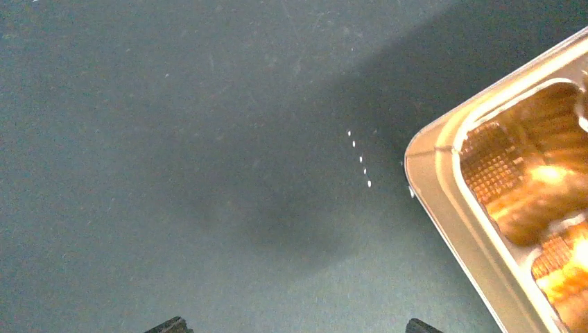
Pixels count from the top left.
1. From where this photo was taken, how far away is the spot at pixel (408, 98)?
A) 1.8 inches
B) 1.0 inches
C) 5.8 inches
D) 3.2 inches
C) 5.8 inches
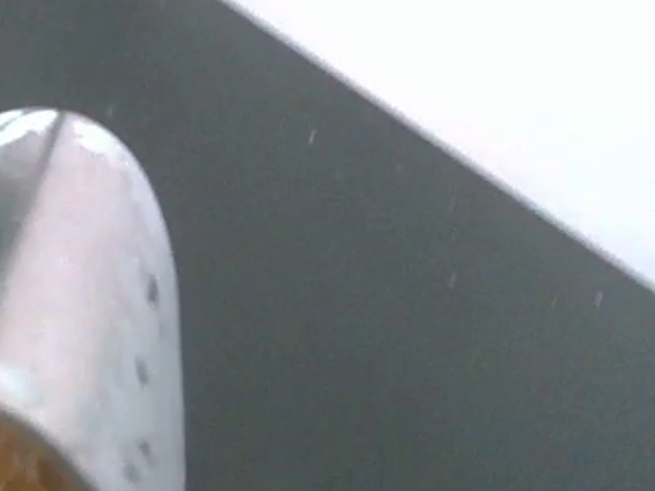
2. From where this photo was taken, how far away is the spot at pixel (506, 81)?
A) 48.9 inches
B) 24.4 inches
B) 24.4 inches
